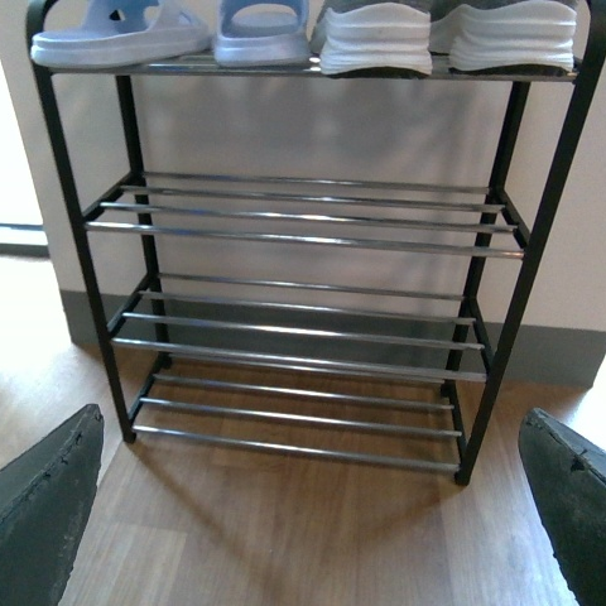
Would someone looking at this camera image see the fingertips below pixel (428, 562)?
No.
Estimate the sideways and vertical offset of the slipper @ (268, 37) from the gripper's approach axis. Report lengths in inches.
Move 0.4 inches to the left and 2.2 inches up.
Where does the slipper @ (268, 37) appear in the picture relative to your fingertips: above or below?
In the picture, the slipper @ (268, 37) is above the fingertips.
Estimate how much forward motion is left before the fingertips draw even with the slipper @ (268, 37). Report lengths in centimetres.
Close to 40.8 centimetres.
